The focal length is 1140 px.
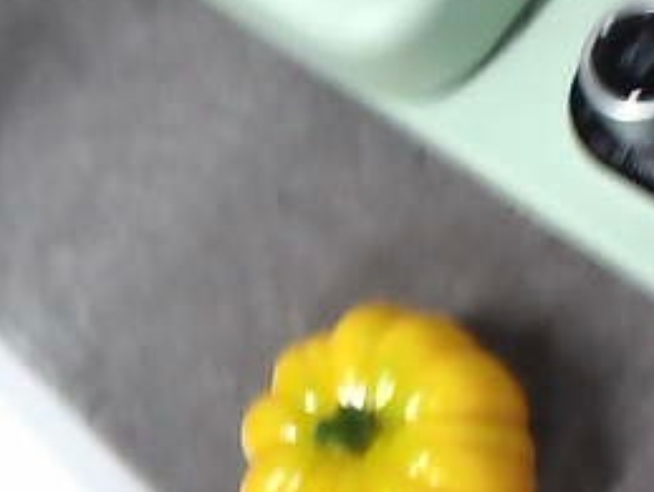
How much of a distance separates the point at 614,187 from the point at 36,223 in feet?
0.84

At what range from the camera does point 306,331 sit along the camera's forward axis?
37.9 centimetres

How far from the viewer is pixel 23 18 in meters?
0.51

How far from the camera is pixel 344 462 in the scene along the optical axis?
0.971ft

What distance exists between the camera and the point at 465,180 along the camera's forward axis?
368mm

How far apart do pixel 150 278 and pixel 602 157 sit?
19.5 cm

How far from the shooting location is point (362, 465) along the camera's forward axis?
294 millimetres

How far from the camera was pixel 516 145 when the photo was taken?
0.973 ft

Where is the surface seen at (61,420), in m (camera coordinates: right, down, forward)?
(-0.092, 0.062, 0.419)

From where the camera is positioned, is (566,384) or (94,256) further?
(94,256)

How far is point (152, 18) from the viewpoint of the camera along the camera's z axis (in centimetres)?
46.7

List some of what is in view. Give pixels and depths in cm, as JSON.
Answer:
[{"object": "pumpkin", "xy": [385, 452], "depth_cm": 29.2}]

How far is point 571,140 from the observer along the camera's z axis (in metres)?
0.29

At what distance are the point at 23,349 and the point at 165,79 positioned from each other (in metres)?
0.11

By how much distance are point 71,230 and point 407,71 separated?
0.19 m

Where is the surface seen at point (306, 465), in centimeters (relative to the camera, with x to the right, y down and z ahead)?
(-0.5, 5.8, 30.0)

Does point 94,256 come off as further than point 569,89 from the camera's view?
Yes

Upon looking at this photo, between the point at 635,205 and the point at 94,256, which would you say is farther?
the point at 94,256
